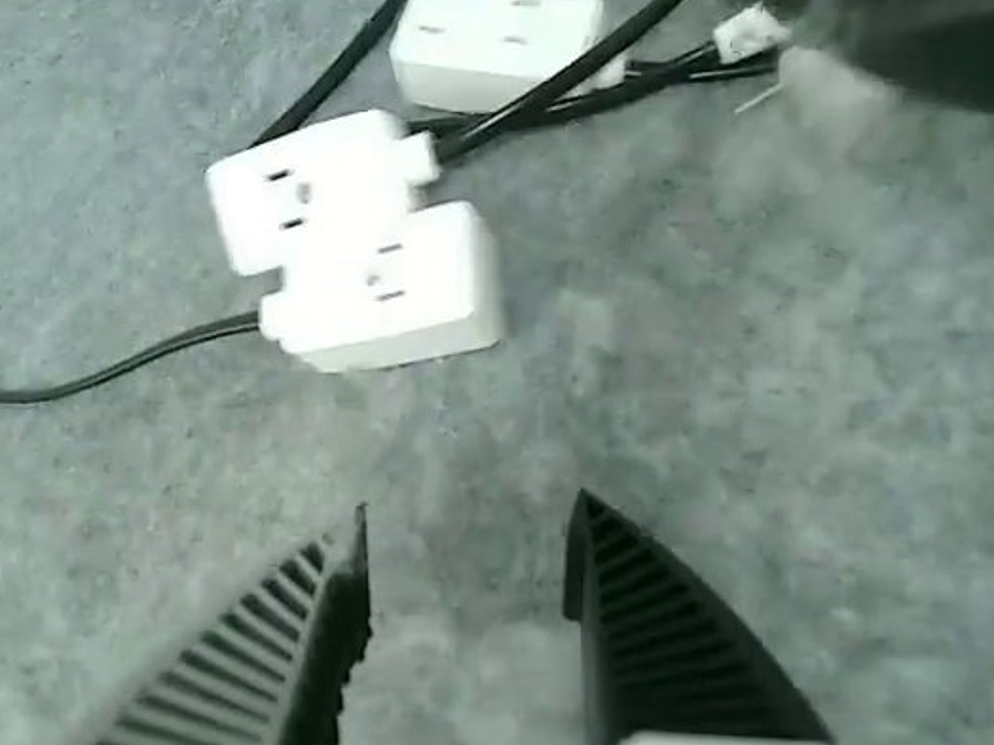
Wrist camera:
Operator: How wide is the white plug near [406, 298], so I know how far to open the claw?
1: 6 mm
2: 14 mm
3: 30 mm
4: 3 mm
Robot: 3
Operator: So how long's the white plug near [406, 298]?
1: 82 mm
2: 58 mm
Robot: 2
